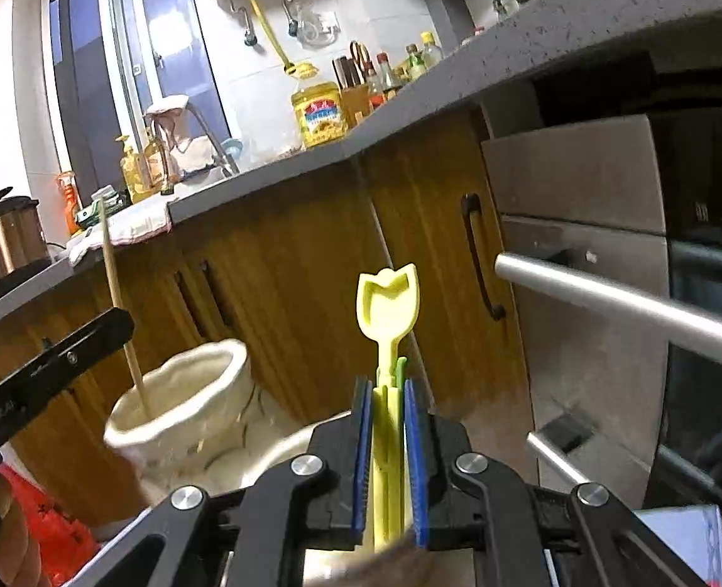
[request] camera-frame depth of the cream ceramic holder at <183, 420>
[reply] I'd say 0.128 m.
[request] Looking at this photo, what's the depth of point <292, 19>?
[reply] It's roughly 1.103 m from the lens.
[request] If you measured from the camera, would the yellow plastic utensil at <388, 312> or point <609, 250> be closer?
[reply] The yellow plastic utensil at <388, 312>.
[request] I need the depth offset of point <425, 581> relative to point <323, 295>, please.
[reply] That's about -0.736 m.
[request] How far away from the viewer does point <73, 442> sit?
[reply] I'd estimate 0.730 m.
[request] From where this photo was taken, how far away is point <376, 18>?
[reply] Estimated at 0.978 m.
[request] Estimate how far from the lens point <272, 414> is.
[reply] 0.169 m, roughly.
